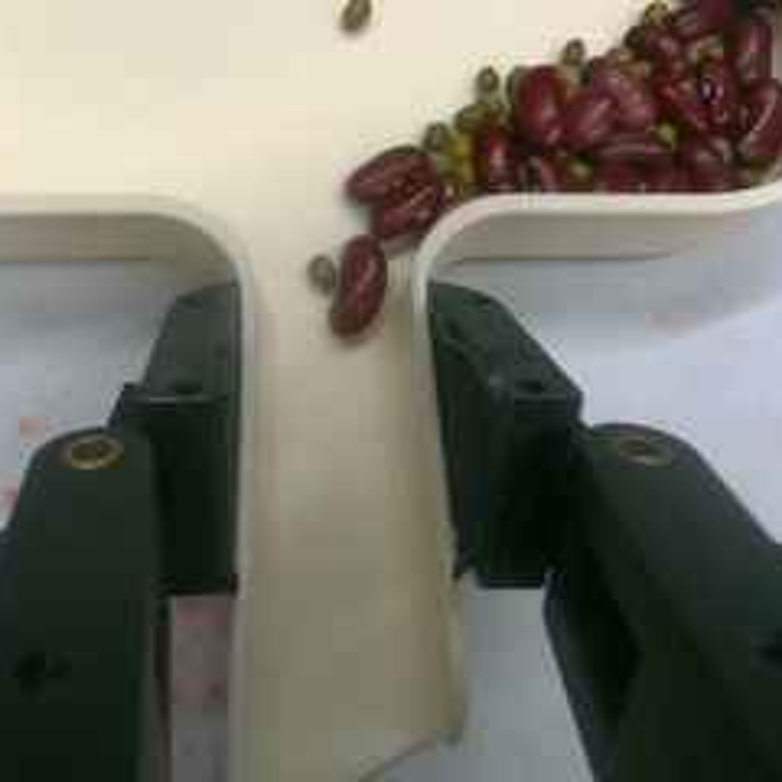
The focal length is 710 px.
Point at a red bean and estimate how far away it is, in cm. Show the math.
Pixel: (360, 285)
Endpoints: (350, 335), (370, 236)
Apparent size = sqrt((370 - 350)^2 + (335 - 236)^2) = 101 px
Physical size: about 1.5 cm
Depth = focal length * physical size / apparent size = 710 * 1.5 / 101 = 10.5 cm
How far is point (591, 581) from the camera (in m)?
0.065
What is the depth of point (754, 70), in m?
0.107
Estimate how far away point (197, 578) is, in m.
0.072
